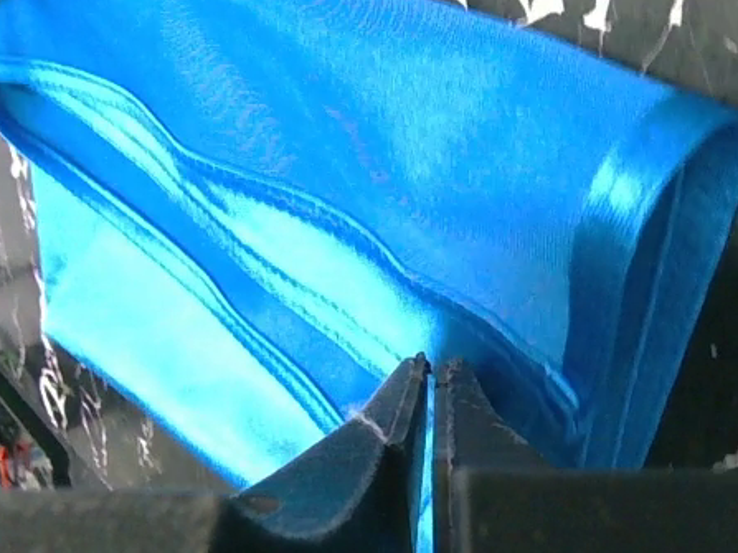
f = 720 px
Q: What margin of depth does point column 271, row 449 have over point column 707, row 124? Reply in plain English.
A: 10.9 cm farther.
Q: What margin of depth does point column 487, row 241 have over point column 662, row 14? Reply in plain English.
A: 2.7 cm farther.
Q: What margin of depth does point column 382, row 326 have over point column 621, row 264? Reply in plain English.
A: 6.1 cm farther.
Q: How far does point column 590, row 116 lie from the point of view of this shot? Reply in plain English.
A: The camera is 10.7 cm from point column 590, row 116.
